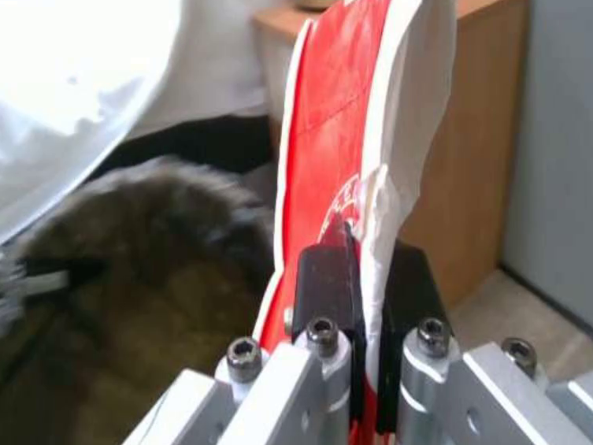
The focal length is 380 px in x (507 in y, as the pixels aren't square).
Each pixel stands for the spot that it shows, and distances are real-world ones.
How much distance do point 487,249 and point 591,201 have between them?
220mm

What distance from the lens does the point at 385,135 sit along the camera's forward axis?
0.114 m

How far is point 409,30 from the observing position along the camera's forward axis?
0.369ft

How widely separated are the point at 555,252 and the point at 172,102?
735 millimetres

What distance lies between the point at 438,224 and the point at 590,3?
310mm

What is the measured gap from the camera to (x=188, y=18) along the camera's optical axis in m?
0.743

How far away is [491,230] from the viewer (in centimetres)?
75.4

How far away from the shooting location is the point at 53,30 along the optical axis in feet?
2.066

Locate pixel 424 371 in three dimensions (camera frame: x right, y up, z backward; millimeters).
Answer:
(30, -26, -86)

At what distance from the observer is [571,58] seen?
0.526 metres

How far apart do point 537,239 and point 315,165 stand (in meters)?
0.678

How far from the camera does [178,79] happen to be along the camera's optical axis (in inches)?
29.86

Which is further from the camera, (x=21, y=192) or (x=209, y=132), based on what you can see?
(x=209, y=132)

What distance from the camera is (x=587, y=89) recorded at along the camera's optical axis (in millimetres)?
518

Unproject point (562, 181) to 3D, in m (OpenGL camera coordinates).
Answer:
(0.430, 0.050, -0.594)

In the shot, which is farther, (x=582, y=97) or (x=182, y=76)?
(x=182, y=76)

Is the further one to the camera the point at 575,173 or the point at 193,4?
the point at 193,4
